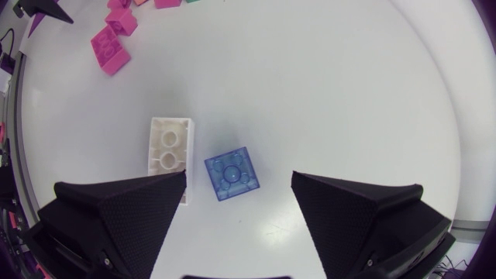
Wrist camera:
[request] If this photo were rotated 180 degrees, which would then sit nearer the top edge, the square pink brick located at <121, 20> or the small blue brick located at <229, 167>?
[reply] The small blue brick
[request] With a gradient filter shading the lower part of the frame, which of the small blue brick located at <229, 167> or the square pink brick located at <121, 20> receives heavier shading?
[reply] The small blue brick
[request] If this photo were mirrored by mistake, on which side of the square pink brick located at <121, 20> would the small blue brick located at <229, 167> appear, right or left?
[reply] Left
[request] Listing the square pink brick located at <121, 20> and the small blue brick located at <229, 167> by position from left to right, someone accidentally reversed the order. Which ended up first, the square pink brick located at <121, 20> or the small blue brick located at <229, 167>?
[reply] The small blue brick
